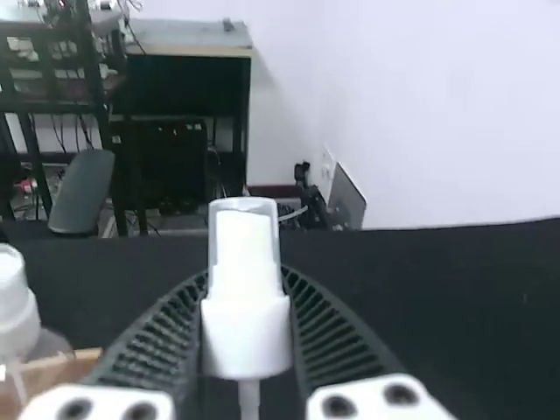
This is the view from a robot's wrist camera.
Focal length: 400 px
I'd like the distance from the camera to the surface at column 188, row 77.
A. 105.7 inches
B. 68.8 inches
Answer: B. 68.8 inches
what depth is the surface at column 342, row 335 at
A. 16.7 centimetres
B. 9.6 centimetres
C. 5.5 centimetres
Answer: B. 9.6 centimetres
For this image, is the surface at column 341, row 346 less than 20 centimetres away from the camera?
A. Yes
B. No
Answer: A. Yes
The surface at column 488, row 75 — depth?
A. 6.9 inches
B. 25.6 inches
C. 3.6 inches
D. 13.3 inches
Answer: B. 25.6 inches
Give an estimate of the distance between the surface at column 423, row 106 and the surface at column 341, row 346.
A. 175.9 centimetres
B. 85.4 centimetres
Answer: B. 85.4 centimetres
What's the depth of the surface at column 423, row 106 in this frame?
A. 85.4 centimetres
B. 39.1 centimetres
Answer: A. 85.4 centimetres
